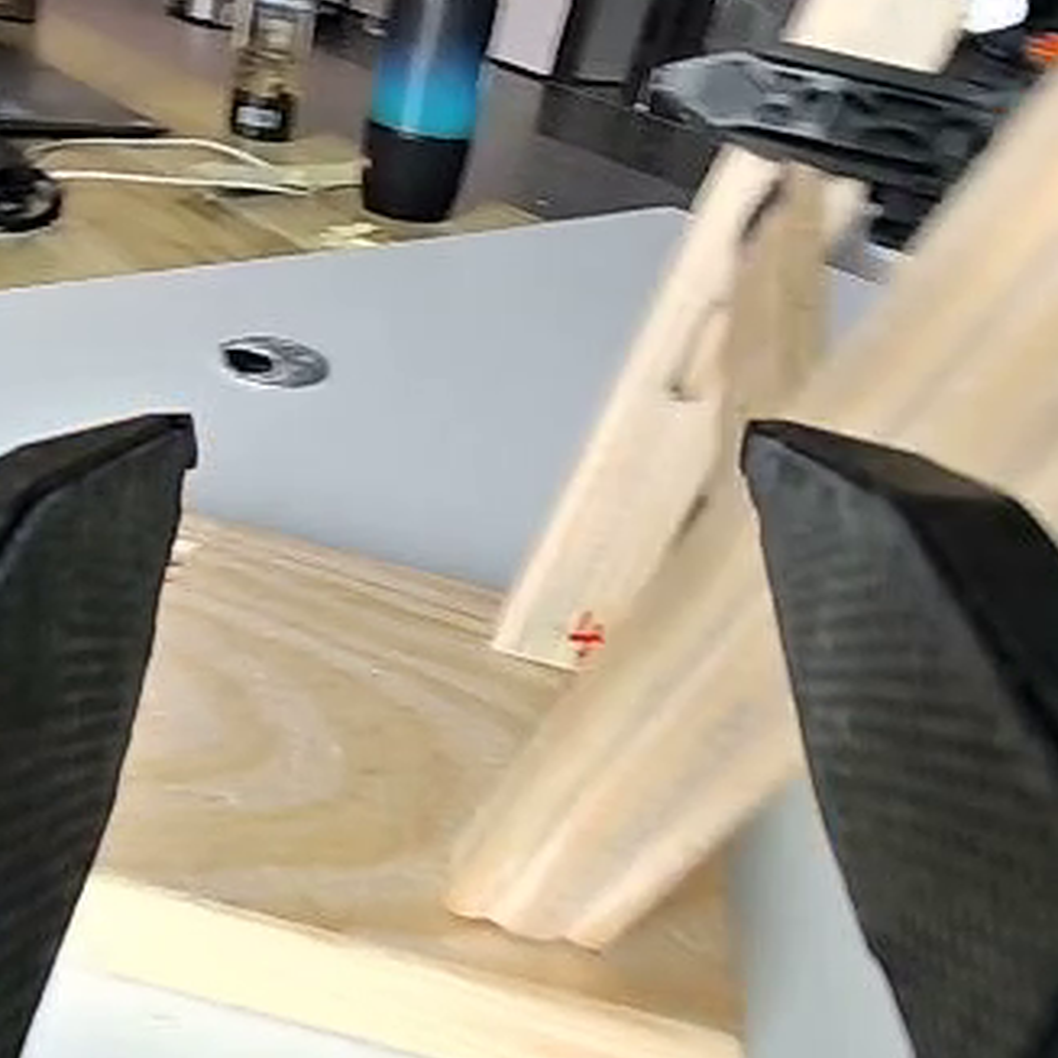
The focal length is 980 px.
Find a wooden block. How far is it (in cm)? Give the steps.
Position in the image: (334, 713)
Edges: (392, 1047), (497, 653)
Size in pixels = √((497 - 392)² + (1047 - 653)²) = 408 px
Real size ≈ 11.2 cm
Distance = focal length × real size / size in pixels = 980 × 11.2 / 408 = 26.9 cm
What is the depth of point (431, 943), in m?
0.215
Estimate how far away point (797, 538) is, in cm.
8.7
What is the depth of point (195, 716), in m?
0.262
